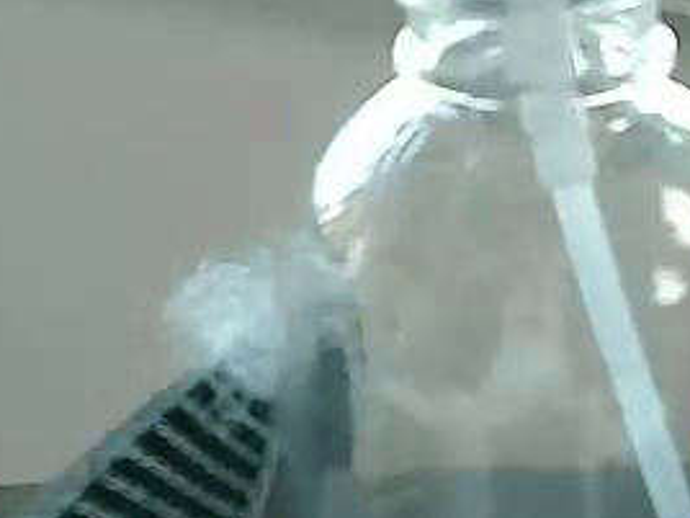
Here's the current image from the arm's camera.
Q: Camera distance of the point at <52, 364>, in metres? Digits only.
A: 0.484
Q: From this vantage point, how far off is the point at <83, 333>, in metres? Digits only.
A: 0.484
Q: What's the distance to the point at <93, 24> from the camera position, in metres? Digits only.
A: 0.449
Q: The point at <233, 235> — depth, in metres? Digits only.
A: 0.495
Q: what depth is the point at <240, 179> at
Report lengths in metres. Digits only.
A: 0.489
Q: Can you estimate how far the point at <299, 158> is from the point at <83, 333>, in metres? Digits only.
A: 0.113
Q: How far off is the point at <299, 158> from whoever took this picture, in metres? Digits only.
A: 0.495
